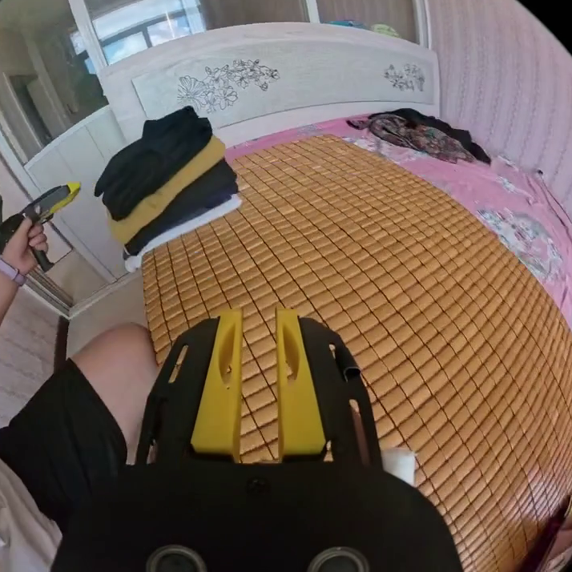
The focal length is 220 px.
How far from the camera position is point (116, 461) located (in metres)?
0.198

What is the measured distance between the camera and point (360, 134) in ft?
2.822

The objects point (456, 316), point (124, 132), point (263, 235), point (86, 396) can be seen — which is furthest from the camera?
point (124, 132)

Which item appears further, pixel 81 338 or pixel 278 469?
pixel 81 338

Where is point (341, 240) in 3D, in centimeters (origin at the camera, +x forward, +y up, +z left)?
(45.6, 9.4, -11.6)

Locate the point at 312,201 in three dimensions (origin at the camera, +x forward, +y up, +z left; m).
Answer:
(0.550, 0.214, -0.071)

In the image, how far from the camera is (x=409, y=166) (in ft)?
2.184

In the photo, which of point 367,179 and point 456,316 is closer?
point 456,316

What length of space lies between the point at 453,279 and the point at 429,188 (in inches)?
14.03

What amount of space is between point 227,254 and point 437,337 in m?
0.427

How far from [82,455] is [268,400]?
279 millimetres

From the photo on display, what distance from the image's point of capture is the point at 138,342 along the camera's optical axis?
0.323 meters

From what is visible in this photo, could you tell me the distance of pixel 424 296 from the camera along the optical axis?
0.366 metres

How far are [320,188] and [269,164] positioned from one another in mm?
244

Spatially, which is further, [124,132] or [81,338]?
[81,338]

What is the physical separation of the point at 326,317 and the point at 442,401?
227mm

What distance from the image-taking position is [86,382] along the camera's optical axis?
0.765 feet

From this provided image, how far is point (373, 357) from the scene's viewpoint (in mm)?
310

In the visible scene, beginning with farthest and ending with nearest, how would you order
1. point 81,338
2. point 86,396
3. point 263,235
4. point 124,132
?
point 81,338, point 124,132, point 263,235, point 86,396

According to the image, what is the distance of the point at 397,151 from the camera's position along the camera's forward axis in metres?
0.742

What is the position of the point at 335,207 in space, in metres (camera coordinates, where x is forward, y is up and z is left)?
(0.528, 0.190, -0.122)

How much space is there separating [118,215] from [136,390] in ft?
1.221

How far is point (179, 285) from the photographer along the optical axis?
423 millimetres
